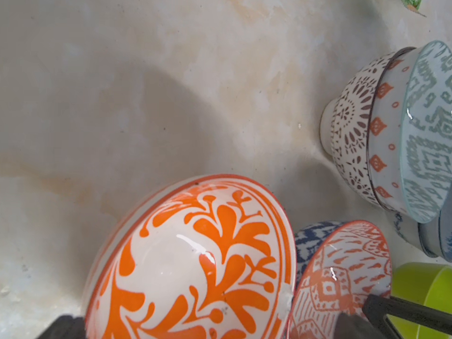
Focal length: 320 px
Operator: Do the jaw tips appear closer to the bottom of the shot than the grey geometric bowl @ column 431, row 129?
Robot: Yes.
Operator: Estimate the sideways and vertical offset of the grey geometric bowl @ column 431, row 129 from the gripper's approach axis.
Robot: Shift 19.4 cm to the right and 2.3 cm down.
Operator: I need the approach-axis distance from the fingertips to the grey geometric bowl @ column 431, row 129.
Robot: Roughly 17.5 cm.
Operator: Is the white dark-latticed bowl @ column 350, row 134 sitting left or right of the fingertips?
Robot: The white dark-latticed bowl @ column 350, row 134? right.
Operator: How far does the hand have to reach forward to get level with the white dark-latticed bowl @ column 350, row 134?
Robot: 13.1 cm in the pointing direction.
